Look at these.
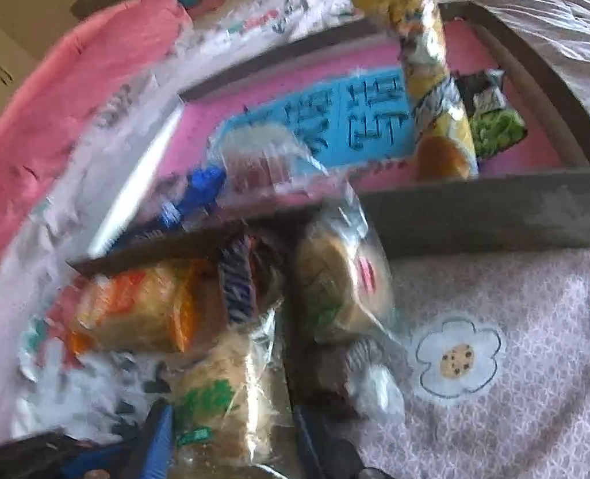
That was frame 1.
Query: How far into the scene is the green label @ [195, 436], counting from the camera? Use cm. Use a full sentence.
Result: The green label @ [195, 436] sits 9.2 cm from the camera.
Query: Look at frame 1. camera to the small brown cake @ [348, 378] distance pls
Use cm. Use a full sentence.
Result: Looking through the camera, the small brown cake @ [348, 378] is about 10.0 cm away.
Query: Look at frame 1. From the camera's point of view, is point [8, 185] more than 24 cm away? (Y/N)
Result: Y
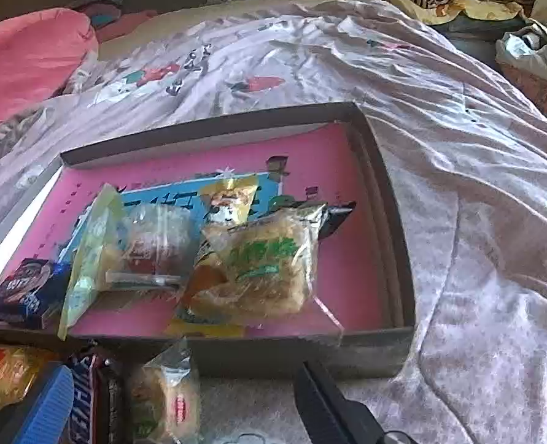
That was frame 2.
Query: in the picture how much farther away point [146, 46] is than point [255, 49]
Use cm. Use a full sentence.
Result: Depth-wise, point [146, 46] exceeds point [255, 49] by 20.6 cm.
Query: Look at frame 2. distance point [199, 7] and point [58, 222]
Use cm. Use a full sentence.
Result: Going straight from point [199, 7] to point [58, 222] covers 172.2 cm.
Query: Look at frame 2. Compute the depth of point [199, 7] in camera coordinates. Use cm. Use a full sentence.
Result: As far as I can tell, point [199, 7] is 163.7 cm from the camera.
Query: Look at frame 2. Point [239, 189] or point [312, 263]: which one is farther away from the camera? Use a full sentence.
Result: As for point [239, 189] and point [312, 263], the farther away is point [239, 189].
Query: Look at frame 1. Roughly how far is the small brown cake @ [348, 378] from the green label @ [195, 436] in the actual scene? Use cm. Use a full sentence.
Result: A string stretched from the small brown cake @ [348, 378] to the green label @ [195, 436] would measure 5.0 cm.
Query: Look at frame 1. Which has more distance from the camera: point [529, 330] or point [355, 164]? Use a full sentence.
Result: Between point [355, 164] and point [529, 330], the more distant from the lens is point [355, 164].
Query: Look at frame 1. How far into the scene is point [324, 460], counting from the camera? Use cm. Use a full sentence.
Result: In camera coordinates, point [324, 460] has a depth of 7.8 cm.
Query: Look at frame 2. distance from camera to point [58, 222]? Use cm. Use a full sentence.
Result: The z-distance from the camera to point [58, 222] is 29.9 cm.
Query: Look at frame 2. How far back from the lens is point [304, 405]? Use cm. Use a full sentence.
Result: The depth of point [304, 405] is 10.0 cm.
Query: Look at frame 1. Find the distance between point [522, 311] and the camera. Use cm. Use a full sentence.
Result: Point [522, 311] is at a depth of 10.9 cm.
